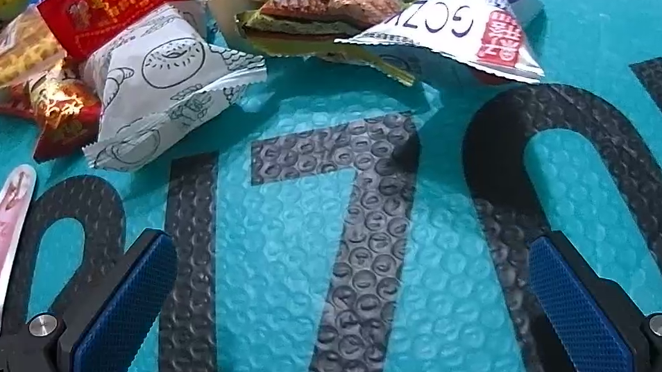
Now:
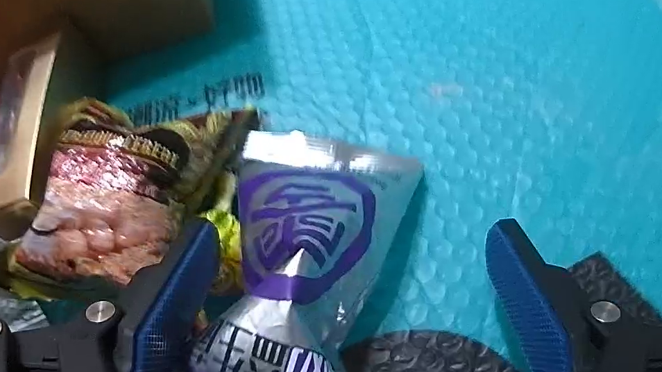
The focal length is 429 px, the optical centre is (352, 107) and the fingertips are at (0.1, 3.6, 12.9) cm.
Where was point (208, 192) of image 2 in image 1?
out of view
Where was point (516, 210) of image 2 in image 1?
[603, 31]
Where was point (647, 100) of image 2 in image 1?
out of view
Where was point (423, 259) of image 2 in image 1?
[547, 47]
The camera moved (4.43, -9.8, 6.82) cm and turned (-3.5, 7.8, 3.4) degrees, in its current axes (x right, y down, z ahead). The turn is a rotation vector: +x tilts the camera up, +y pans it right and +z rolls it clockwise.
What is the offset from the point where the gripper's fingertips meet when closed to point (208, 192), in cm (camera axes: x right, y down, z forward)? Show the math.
Match in image 1: out of view, so can't triangulate
Depth: about 13.7 cm
Right of the camera: about -4.9 cm
Down from the camera: about 2.9 cm
From the fingertips = (right, down, depth) - fingertips = (-4.9, 2.9, 13.7) - (0.1, 3.6, 12.9) = (-5.0, -0.7, 0.8) cm
Would closing now pinch that exact spot? maybe
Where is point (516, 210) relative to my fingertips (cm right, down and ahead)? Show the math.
Match in image 1: (603, 31)
Lens distortion: too large to triangulate
Depth: about 14.3 cm
Right of the camera: about 5.9 cm
Down from the camera: about 3.7 cm
From the fingertips = (right, down, depth) - fingertips = (5.9, 3.7, 14.3) - (0.1, 3.6, 12.9) = (5.8, 0.1, 1.4) cm
Would closing now pinch that exact spot? no
